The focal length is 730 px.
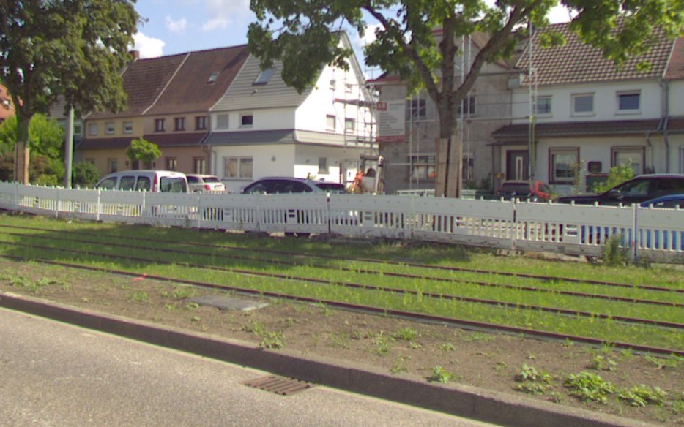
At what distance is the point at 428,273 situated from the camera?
12.3 m

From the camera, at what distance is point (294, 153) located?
40.6 metres

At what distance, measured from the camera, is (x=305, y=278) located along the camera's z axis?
1130cm

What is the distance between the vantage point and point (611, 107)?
3182 cm

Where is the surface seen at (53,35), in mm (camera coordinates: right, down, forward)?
(-10180, -6085, 24380)

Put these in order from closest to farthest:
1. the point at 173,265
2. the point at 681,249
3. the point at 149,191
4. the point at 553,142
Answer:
the point at 173,265 < the point at 681,249 < the point at 149,191 < the point at 553,142

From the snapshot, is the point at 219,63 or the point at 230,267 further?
the point at 219,63

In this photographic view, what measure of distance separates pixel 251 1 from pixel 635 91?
19.0 meters

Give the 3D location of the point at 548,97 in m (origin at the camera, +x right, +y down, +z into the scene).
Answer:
(8.94, -4.99, 33.22)

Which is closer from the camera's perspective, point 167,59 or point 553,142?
point 553,142

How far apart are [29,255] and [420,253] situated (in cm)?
762

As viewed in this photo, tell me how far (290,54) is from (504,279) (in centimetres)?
856

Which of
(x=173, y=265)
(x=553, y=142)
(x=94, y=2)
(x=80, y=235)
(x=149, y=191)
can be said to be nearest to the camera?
(x=173, y=265)

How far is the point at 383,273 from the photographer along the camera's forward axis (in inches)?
456

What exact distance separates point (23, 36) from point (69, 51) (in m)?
3.33

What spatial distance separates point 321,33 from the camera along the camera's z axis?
17.2m

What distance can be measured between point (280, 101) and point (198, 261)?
96.7 ft

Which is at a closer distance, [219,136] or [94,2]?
[94,2]

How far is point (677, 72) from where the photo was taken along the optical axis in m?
30.7

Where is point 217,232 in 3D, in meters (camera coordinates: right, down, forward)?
(-3.12, 0.48, 18.01)

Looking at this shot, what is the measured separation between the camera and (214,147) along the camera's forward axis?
43.3m

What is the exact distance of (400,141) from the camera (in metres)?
35.8

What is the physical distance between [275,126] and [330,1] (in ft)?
78.5
